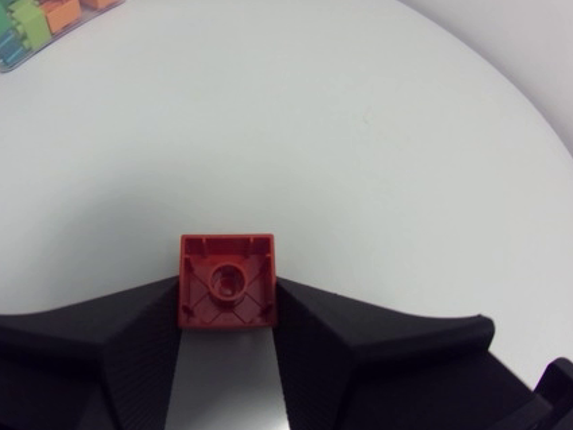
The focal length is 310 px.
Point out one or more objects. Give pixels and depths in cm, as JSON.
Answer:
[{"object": "red single-stud brick", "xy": [227, 285], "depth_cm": 10.5}]

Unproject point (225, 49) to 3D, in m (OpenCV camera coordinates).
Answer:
(-0.037, -0.111, 0.182)

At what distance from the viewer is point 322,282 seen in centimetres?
12.5

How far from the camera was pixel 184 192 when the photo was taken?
5.13 inches

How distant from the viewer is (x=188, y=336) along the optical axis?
0.344ft

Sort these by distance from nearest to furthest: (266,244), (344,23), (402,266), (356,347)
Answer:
(356,347)
(266,244)
(402,266)
(344,23)

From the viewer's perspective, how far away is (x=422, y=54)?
235mm

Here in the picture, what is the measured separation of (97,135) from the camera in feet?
0.44

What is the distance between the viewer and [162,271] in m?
0.11

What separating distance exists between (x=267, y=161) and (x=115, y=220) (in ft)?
0.25

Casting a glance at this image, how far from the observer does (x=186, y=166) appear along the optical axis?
136mm

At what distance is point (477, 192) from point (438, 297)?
3.18 inches

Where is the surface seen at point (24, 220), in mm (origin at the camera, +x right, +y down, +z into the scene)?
(-122, 4, 106)

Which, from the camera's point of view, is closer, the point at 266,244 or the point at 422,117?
the point at 266,244

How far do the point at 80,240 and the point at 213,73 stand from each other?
0.12 meters

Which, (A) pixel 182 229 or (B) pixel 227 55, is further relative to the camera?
(B) pixel 227 55

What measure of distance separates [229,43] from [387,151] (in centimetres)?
12.6

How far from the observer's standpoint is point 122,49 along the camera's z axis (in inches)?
6.59
